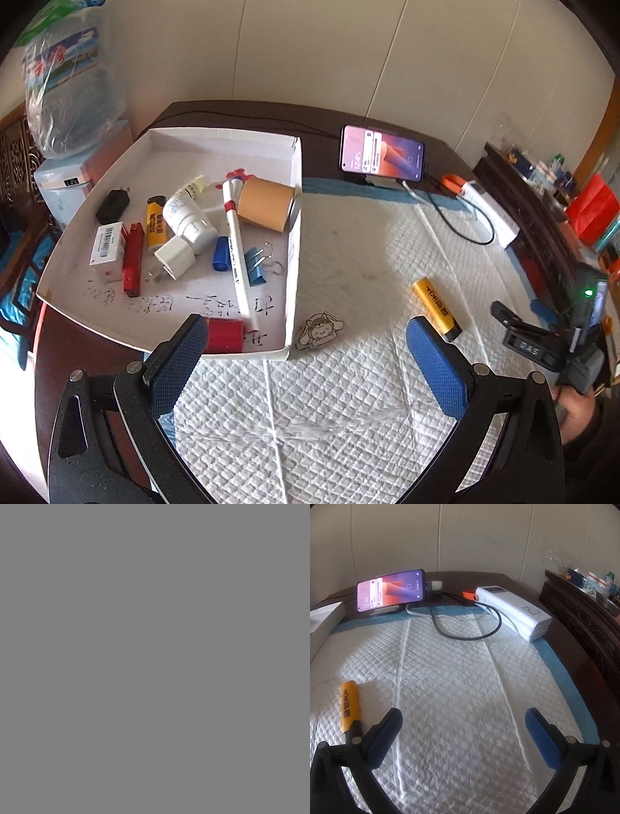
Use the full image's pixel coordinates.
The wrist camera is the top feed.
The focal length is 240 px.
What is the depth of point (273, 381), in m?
0.16
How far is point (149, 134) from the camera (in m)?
0.28
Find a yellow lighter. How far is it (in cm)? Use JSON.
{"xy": [436, 307], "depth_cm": 21.9}
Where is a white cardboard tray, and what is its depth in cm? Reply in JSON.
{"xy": [297, 217], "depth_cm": 21.9}
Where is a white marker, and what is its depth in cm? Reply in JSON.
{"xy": [236, 248], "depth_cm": 20.1}
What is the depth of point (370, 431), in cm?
14.5
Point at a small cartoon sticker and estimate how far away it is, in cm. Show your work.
Pixel: (319, 332)
Edges: (309, 317), (325, 344)
Span in the image = sqrt((325 - 309)^2 + (344 - 317)^2) = 31 px
Real span: about 2.5 cm
Depth = focal length * real span / span in the image = 240 * 2.5 / 31 = 19.4 cm
